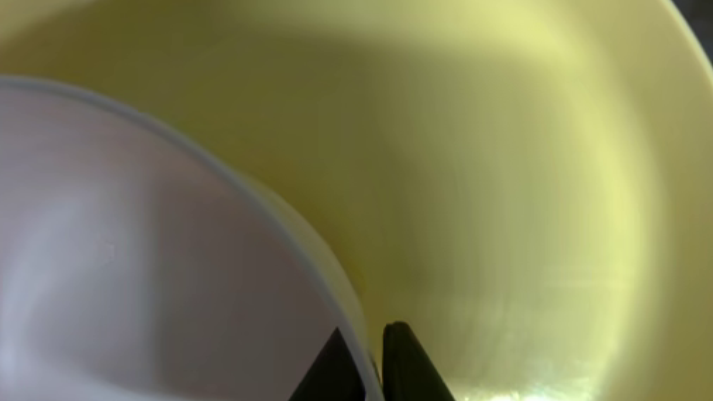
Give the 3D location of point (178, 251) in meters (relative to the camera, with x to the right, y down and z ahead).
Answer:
(-0.045, 0.013, 0.116)

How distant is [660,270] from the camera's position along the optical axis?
10.4 cm

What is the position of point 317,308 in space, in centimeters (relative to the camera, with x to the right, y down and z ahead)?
(-0.9, 2.6, 11.3)

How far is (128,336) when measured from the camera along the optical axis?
118 mm

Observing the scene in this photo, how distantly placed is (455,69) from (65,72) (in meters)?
0.099

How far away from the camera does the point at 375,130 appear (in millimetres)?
109

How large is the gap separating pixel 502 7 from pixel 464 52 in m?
0.013

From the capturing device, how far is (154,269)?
0.117 meters

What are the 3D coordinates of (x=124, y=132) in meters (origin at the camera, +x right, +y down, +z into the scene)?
(-0.056, -0.016, 0.111)

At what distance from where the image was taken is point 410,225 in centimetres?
10.9

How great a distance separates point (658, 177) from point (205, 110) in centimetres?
10.9

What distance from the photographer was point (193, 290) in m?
0.117

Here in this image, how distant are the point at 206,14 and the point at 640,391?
139mm

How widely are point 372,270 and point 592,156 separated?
0.057m

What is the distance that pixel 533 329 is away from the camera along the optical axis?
107mm

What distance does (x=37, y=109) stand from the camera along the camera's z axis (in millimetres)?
104

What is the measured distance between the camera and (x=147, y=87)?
0.116 meters
